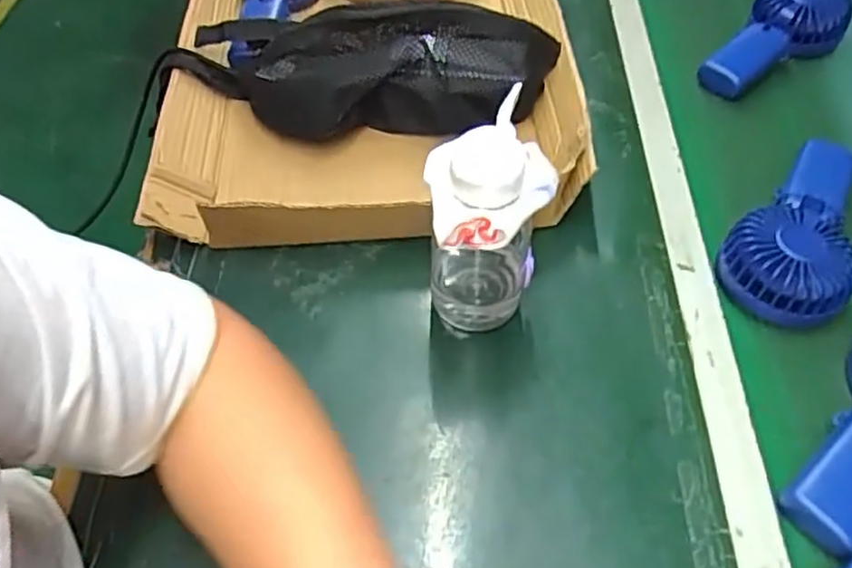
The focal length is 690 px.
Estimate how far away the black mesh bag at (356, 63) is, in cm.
60.4
